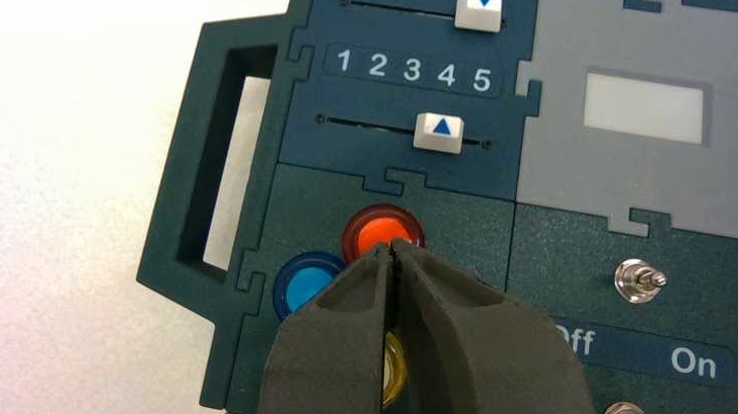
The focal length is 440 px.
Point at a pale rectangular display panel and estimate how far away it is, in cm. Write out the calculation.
Pixel: (644, 108)
Edge pixels: (585, 99), (702, 117)
Apparent size = √((702 - 585)² + (117 - 99)²) = 118 px
Real size ≈ 5.0 cm
Depth = focal length × real size / apparent size = 440 × 5.0 / 118 = 18.6 cm
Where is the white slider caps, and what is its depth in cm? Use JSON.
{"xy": [438, 134], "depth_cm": 17.0}
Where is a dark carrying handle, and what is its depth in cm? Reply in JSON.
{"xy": [191, 155], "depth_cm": 18.8}
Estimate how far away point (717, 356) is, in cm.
16.6
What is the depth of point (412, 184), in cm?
18.1
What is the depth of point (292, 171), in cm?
18.4
